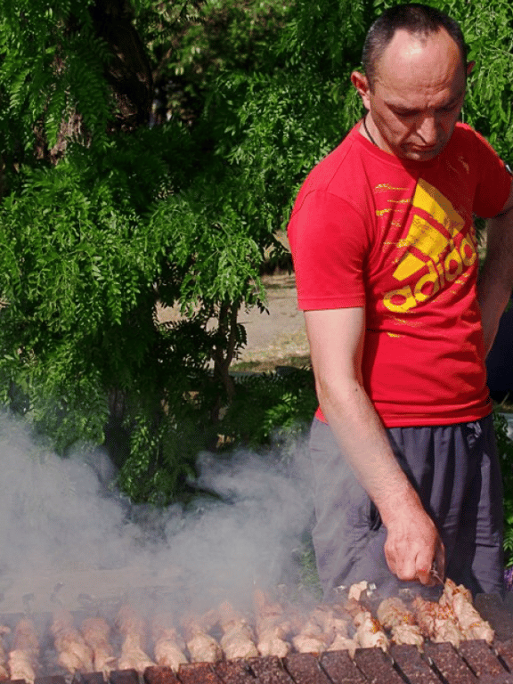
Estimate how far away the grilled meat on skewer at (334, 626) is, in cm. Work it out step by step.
Opposite edges: (328, 606), (350, 652)
Real span ≈ 12.0 cm
Apparent span = √((350 - 328)² + (652 - 606)²) = 51 px
Focal length ≈ 1140 px
Distance from the camera = focal length × real span / apparent span = 1140 × 12.0 / 51 = 268.2 cm
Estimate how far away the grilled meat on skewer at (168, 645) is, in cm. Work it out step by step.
Opposite edges: (159, 612), (175, 671)
Real span ≈ 14.4 cm
Apparent span = √((175 - 159)² + (671 - 612)²) = 61 px
Distance from the camera = focal length × real span / apparent span = 1140 × 14.4 / 61 = 269.1 cm
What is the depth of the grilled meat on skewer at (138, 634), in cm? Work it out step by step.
Opposite edges: (127, 604), (129, 669)
Real span ≈ 15.6 cm
Apparent span = √((129 - 127)² + (669 - 604)²) = 65 px
Distance from the camera = focal length × real span / apparent span = 1140 × 15.6 / 65 = 273.6 cm
